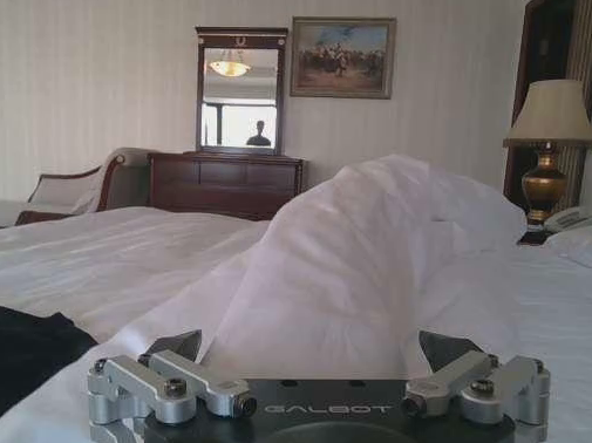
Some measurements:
Distance from the spot at pixel x=140, y=107 to the spot at pixel x=277, y=149, in feet? Digits only. 4
What distance separates the spot at pixel x=340, y=275 from the spot at pixel x=415, y=48, in feet? Digits only. 12
The spot at pixel x=277, y=149 is how far from the camera, in feet? Digits only. 12
distance camera the spot at pixel x=94, y=9
Use feet. Digits only. 12
Which one's nearer, the spot at pixel x=340, y=275 or the spot at pixel x=129, y=256? spot at pixel x=340, y=275
I want to know how far the spot at pixel x=69, y=4 is from the camera. Use feet. Digits only. 12
camera to the spot at pixel x=140, y=107 distance pls
Use feet. Digits only. 13
